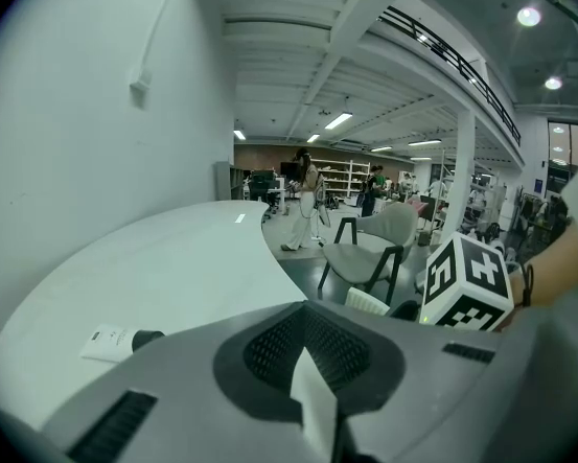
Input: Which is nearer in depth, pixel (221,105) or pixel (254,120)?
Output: Pixel (221,105).
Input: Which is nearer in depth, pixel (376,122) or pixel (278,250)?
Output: Pixel (278,250).
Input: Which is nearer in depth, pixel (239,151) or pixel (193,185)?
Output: Pixel (193,185).
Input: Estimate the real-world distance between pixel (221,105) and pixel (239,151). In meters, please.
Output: 3.74 m.
